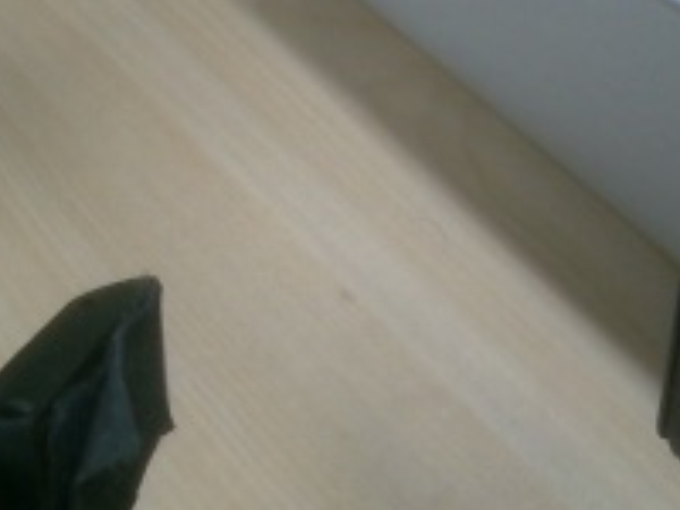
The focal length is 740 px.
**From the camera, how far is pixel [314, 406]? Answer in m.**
About 0.184 m

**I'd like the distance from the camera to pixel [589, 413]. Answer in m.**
About 0.177 m

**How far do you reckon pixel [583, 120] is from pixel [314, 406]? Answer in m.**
About 0.098 m

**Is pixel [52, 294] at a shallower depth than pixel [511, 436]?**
No

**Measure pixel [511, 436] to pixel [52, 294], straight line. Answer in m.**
About 0.131 m

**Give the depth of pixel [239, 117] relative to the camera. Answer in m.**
About 0.233 m

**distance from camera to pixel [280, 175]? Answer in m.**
About 0.221 m

